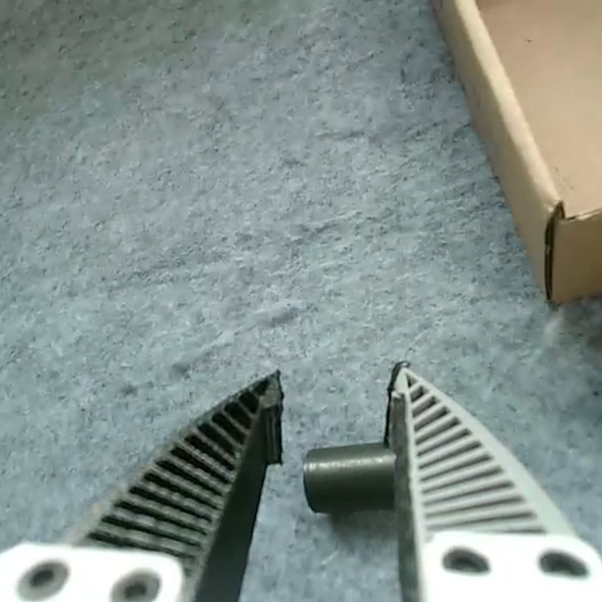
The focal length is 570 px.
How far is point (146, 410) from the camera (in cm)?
20.4
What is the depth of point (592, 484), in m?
0.143
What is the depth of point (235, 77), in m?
0.261
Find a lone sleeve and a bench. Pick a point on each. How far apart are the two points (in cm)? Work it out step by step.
Lone sleeve: at (351, 478), depth ≈ 15.1 cm
Bench: at (164, 189), depth ≈ 24.7 cm
Difference in the image plane ≈ 12.1 cm
Depth difference = 24.7 − 15.1 = 9.6 cm
Total distance = √(difference in the image plane² + depth difference²) = √(12.1² + 9.6²) = 15.4 cm
